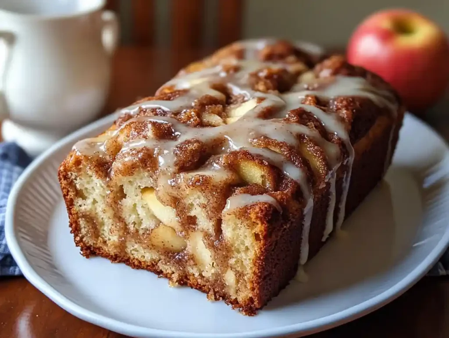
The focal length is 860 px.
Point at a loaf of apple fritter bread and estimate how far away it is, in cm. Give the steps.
Position in the image: (234, 168)
Opposite edges: (72, 233), (398, 101)
Apparent size = sqrt((398 - 72)^2 + (233 - 101)^2) = 352 px
Physical size: about 20.9 cm
Depth = focal length * physical size / apparent size = 860 * 20.9 / 352 = 51.1 cm
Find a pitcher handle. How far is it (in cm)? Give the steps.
Position in the image: (110, 31)
Opposite edges: (108, 9), (111, 55)
Apparent size = sqrt((111 - 108)^2 + (55 - 9)^2) = 46 px
Physical size: about 3.7 cm
Depth = focal length * physical size / apparent size = 860 * 3.7 / 46 = 69.2 cm
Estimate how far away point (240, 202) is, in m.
0.469
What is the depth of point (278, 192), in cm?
47.4
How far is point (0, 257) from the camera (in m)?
0.510
